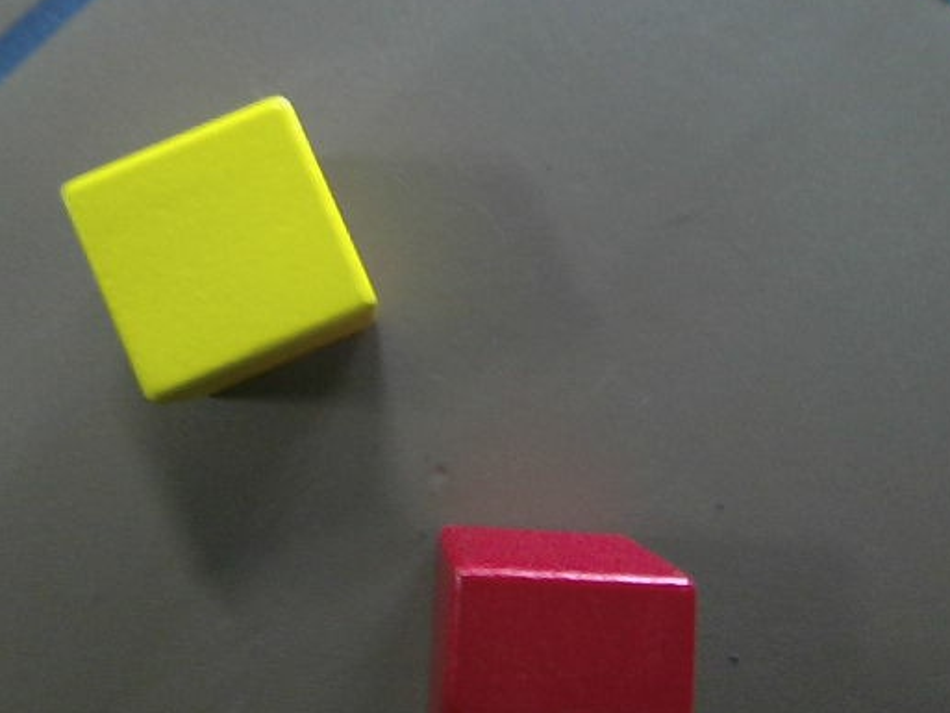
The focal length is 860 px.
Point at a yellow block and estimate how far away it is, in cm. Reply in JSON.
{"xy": [213, 234], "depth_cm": 17.3}
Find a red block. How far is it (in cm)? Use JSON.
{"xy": [563, 647], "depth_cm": 16.7}
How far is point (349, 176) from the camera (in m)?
0.225
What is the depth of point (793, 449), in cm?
22.2
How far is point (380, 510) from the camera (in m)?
0.217
